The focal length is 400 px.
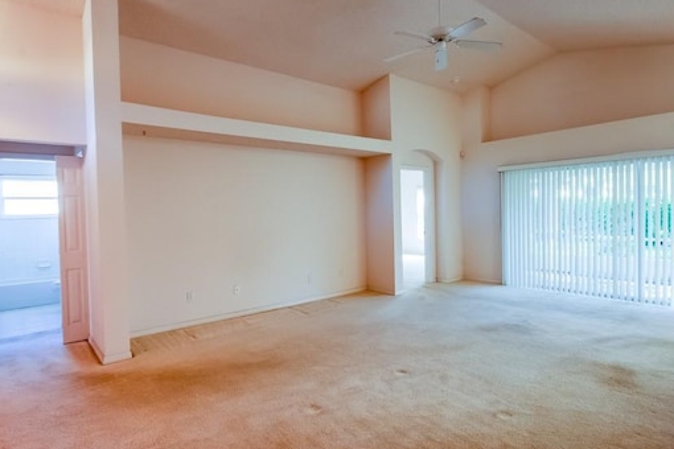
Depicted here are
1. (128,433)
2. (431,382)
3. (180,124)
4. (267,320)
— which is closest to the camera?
(128,433)

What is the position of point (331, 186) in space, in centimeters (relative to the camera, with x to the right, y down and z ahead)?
(-10, -62, 646)

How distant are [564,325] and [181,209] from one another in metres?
4.83

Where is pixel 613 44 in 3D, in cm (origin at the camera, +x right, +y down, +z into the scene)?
(393, -257, 566)

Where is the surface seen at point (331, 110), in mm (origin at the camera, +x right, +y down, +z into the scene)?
(-100, -1862, 6436)

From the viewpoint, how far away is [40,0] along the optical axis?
3829 mm

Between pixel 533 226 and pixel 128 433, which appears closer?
pixel 128 433

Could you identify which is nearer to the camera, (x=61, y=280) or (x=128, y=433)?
(x=128, y=433)

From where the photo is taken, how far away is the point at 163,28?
4.46m

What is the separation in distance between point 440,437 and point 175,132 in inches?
155

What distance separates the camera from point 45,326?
5.27m

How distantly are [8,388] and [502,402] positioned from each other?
4.00 m

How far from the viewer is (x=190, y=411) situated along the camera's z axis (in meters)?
2.87

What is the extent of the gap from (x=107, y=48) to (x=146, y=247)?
2.17 meters

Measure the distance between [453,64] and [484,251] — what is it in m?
3.40

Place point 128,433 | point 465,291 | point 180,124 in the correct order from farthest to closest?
point 465,291
point 180,124
point 128,433

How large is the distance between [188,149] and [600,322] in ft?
17.9

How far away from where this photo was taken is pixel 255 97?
18.3ft

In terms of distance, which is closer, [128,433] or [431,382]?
[128,433]

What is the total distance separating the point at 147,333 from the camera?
4.68 m

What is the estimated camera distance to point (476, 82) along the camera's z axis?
7.11m

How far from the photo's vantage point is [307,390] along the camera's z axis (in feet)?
10.4

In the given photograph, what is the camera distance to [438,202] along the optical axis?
7.57 m
